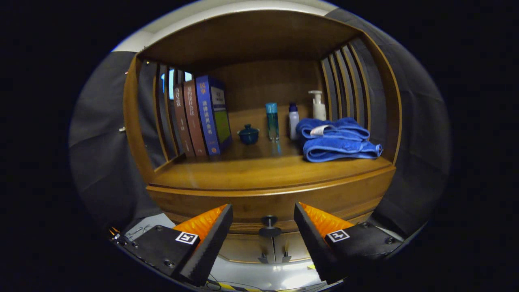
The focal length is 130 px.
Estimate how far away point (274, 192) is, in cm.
17.8
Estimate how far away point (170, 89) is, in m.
0.291
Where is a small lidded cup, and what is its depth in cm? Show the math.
Position in the image: (248, 134)
Edges: (241, 142), (256, 128)
Size in pixels = sqrt((256 - 241)^2 + (142 - 128)^2) = 21 px
Physical size: about 6.7 cm
Depth = focal length * physical size / size in pixels = 130 * 6.7 / 21 = 41.5 cm
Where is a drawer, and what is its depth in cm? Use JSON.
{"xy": [279, 198], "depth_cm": 17.8}
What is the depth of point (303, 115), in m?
0.486
